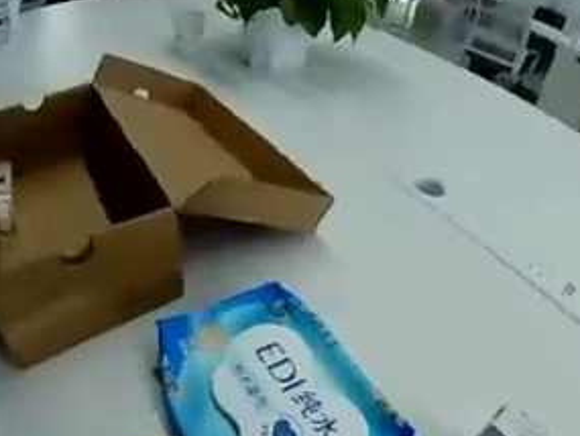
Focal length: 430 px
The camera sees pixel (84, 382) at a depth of 10.8 inches.
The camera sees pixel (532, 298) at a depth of 15.0 inches.
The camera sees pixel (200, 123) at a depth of 21.7 inches.
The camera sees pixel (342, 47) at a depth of 39.6 inches.
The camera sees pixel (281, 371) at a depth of 10.3 inches.
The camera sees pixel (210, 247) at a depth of 15.6 inches.
